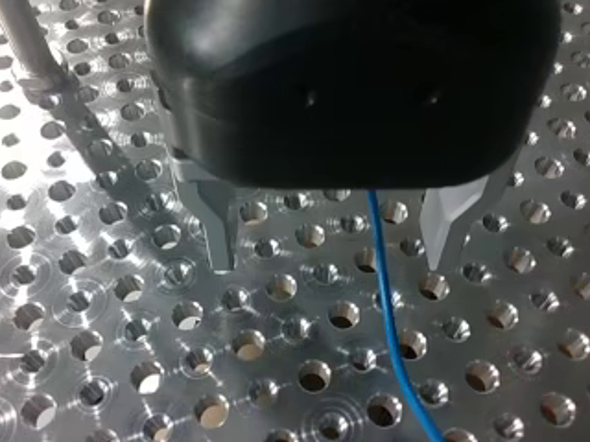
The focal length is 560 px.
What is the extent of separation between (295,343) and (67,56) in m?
0.15

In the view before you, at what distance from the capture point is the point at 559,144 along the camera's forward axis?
0.643 feet

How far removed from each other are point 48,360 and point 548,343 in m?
0.14

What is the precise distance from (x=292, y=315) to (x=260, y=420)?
3.1 centimetres

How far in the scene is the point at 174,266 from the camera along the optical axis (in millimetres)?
169

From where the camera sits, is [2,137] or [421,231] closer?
[421,231]

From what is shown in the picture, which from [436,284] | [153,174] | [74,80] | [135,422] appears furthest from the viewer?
[74,80]

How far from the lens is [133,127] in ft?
0.66

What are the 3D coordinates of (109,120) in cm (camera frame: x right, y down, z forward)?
(-6.7, -3.6, 20.2)

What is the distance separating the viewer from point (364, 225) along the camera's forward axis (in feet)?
0.58

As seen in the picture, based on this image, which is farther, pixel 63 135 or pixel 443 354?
pixel 63 135

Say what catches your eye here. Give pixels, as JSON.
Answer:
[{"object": "blue cable", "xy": [388, 312]}]

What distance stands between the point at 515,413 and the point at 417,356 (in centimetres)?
2.8

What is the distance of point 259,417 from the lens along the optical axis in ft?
0.47

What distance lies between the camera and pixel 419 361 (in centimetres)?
15.2

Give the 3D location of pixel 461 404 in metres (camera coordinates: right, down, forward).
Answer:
(0.044, 0.048, 0.146)

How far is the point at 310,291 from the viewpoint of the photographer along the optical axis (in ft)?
0.54

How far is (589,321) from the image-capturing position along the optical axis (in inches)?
6.27
